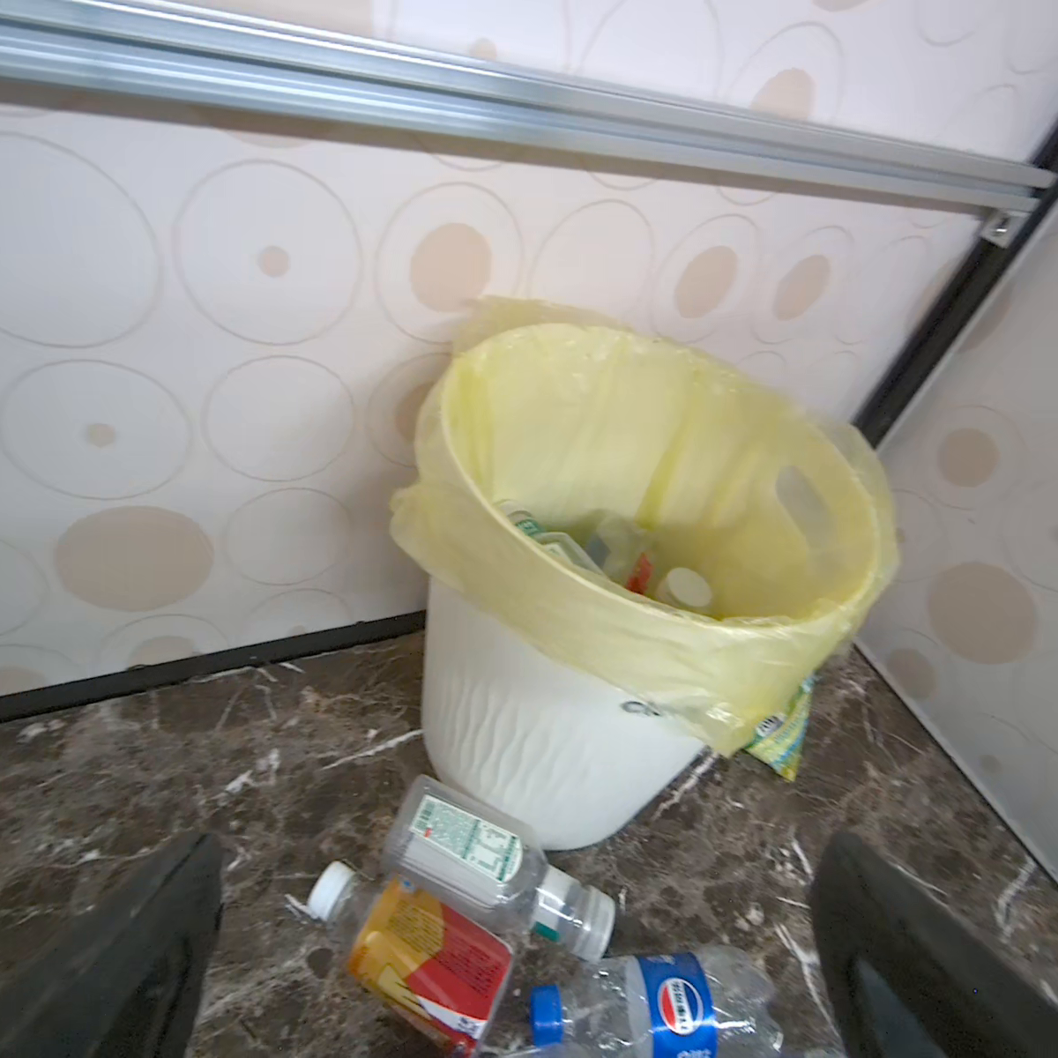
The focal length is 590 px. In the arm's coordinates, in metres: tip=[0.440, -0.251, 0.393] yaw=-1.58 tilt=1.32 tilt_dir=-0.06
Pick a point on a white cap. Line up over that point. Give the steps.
White cap: at (339, 875)
Going straight down, the gripper lands: below the image
Error right in the image: about -0.044 m
Error up in the image: about 0.114 m
Image right, in the arm's axes = (cos(yaw), sin(yaw)) = (cos(-1.58), sin(-1.58)) = (-0.009, -1.000)
Image up, in the arm's axes = (-sin(yaw), cos(yaw)) = (1.000, -0.009)
Move = error right * image right + error up * image up = -0.044 * (-0.009, -1.000) + 0.114 * (1.000, -0.009) = (0.114, 0.043) m
Goal = tip + move = (0.440, -0.251) + (0.114, 0.043) = (0.554, -0.208) m
Length of the move = sqrt(0.114^2 + 0.043^2) = 0.122 m
Already lined up (within 0.02 m)? 0.122 >= 0.02, so no
